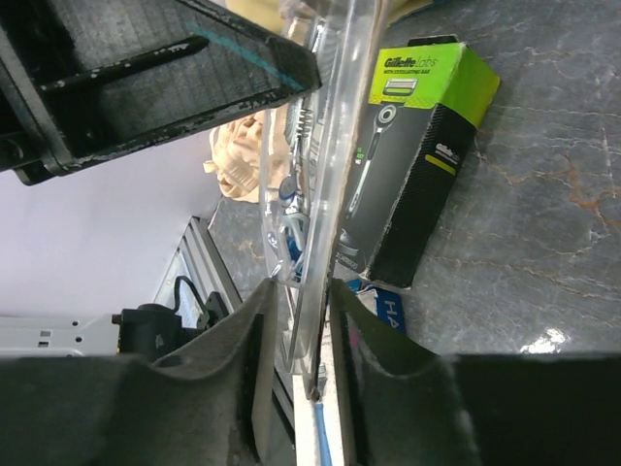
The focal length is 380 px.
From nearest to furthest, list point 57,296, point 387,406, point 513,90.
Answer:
1. point 387,406
2. point 513,90
3. point 57,296

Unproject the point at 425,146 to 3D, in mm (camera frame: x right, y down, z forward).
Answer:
(83, -63, 270)

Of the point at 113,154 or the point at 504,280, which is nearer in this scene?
the point at 113,154

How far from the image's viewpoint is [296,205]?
15.1 cm

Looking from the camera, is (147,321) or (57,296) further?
(57,296)

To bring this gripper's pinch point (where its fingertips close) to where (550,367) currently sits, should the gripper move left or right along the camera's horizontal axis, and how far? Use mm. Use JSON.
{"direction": "right", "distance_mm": 23}

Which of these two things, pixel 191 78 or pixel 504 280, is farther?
pixel 504 280

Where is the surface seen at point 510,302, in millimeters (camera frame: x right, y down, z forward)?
(133, 45, 249)

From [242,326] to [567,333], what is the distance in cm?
21.3

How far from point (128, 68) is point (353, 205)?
22.2 cm

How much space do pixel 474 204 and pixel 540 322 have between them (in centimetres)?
9.5

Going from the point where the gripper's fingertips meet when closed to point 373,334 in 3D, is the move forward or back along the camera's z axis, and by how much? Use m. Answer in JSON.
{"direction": "back", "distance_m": 0.060}

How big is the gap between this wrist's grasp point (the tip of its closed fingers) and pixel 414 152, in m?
0.167

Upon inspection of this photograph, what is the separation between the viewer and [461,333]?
27.0cm

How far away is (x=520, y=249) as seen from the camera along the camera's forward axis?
251 mm

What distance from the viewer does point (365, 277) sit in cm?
28.5

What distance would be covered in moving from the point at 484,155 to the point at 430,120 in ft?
0.181

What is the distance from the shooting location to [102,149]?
12.0cm

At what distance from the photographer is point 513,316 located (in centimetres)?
24.5

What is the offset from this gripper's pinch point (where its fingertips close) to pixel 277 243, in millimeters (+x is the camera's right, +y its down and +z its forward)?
(-11, -17, 10)

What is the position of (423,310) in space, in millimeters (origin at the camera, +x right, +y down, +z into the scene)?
(90, 60, 299)

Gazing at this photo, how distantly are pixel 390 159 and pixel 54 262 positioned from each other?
2.060 ft

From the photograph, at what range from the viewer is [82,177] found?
60.4cm

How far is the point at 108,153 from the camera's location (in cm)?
12.0

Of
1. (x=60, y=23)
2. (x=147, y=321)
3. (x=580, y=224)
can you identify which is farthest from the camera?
(x=147, y=321)

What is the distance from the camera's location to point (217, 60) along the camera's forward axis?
4.65 inches

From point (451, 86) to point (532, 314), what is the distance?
0.529 ft
